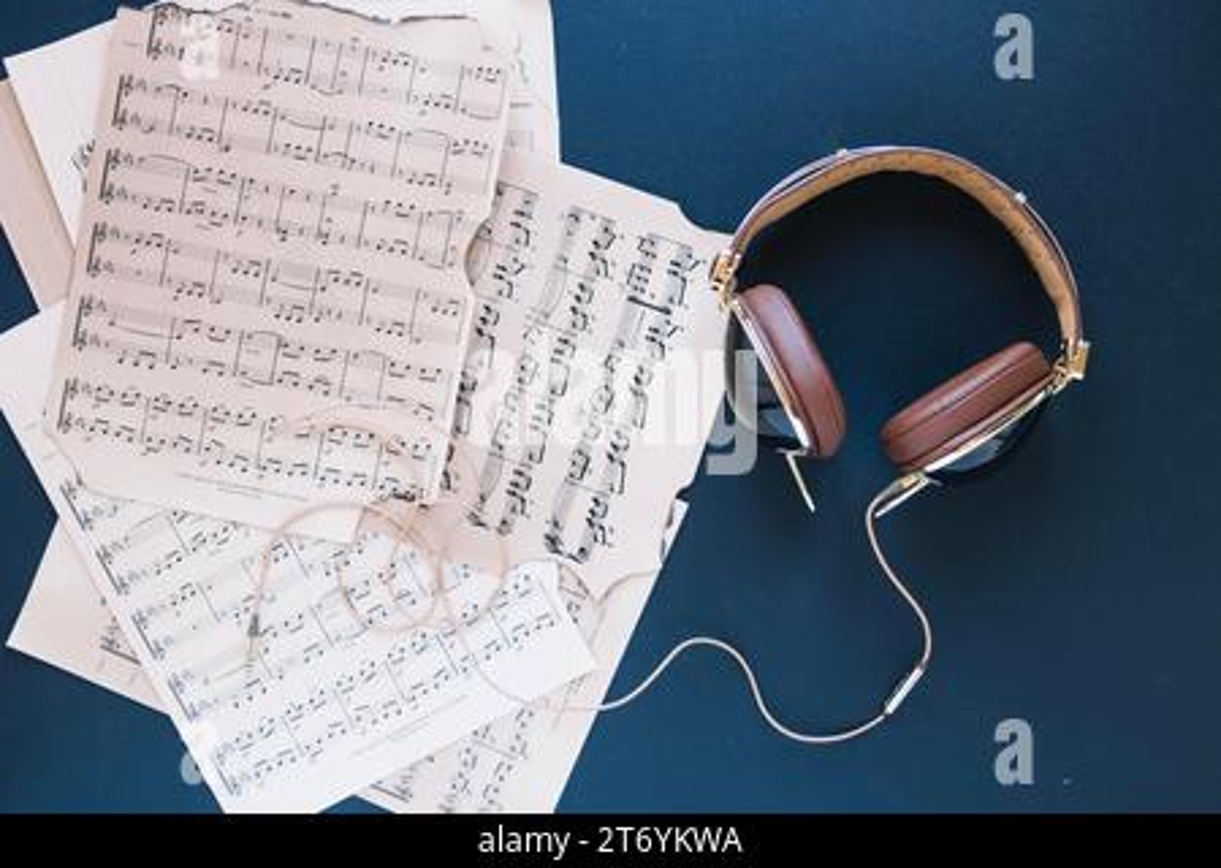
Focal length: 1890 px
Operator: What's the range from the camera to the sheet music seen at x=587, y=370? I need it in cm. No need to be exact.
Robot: 102 centimeters
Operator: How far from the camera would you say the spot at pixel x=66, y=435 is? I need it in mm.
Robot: 1024 millimeters
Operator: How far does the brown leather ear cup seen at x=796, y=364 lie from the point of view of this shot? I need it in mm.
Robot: 928 millimeters
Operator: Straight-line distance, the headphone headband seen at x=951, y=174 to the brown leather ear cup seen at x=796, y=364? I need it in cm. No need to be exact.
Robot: 14 centimeters
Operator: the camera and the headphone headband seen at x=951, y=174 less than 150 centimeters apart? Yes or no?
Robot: Yes
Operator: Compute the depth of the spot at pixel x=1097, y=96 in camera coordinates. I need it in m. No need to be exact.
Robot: 1.00 meters
